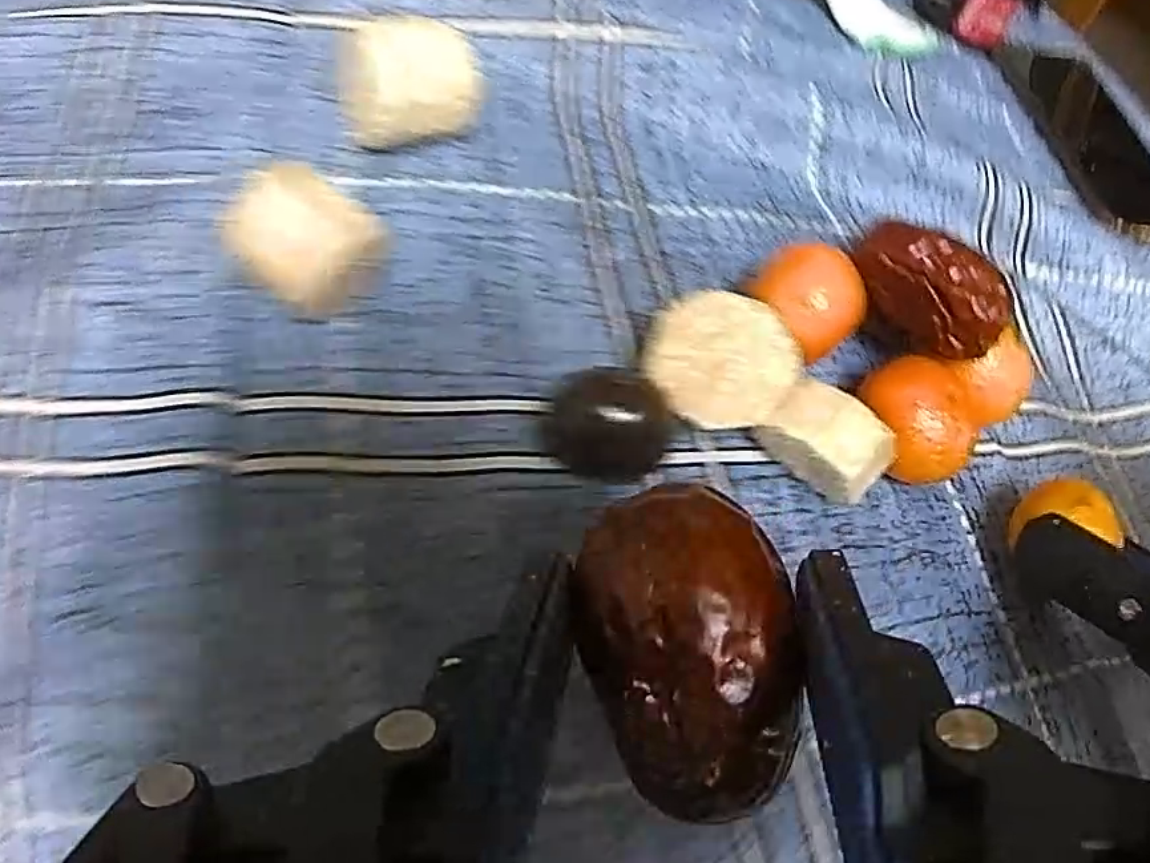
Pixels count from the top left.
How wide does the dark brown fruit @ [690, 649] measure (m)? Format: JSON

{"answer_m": 0.029}

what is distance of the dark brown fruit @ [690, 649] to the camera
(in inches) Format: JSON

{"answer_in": 3.9}

